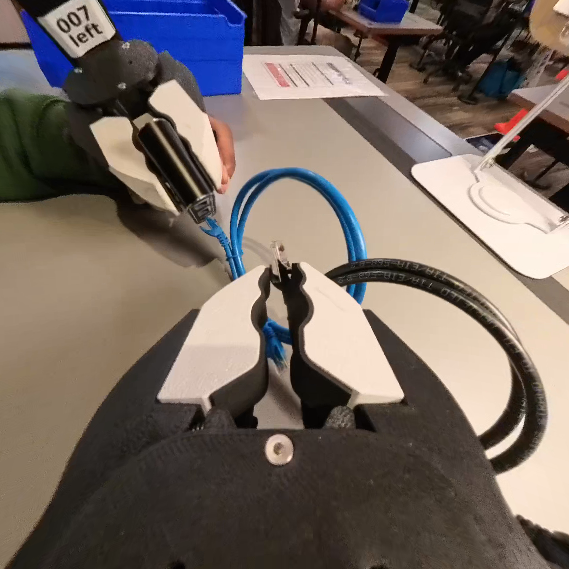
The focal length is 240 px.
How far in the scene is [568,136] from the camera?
3.759 ft

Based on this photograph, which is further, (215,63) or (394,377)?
(215,63)

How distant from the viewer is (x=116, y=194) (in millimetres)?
281

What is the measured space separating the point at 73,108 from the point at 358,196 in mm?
297

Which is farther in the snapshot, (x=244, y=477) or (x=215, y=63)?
(x=215, y=63)

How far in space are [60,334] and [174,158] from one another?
17.1cm

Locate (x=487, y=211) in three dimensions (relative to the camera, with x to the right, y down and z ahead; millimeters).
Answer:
(277, -100, 326)

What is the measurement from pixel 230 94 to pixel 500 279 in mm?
519

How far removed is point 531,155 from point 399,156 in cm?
301.7

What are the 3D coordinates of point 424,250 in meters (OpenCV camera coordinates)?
(0.167, -0.040, 0.286)

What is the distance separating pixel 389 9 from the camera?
1683 millimetres

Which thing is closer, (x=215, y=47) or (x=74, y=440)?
(x=74, y=440)

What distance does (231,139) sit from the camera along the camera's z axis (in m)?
0.228

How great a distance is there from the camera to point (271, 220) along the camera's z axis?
0.286 metres

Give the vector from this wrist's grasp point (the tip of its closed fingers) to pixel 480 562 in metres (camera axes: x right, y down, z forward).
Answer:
(0.031, 0.051, -0.107)

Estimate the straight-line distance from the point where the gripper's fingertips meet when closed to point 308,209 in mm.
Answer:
183

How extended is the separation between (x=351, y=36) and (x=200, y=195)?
16.538 feet

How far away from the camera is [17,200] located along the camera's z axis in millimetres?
259

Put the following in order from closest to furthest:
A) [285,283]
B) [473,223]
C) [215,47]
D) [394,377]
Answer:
[394,377] < [285,283] < [473,223] < [215,47]

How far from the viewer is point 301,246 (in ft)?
0.885

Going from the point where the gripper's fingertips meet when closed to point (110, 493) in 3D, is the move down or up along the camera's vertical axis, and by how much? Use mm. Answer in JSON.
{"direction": "down", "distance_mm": 47}

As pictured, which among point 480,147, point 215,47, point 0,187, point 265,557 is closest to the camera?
point 265,557

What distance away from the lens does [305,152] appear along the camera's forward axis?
0.369 m

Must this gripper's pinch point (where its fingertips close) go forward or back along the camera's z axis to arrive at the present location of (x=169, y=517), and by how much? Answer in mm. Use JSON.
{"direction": "back", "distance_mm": 103}

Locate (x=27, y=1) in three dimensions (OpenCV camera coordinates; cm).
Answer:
(-15.5, -17.1, 14.4)

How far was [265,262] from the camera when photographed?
253 millimetres

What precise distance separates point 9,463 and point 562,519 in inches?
14.45
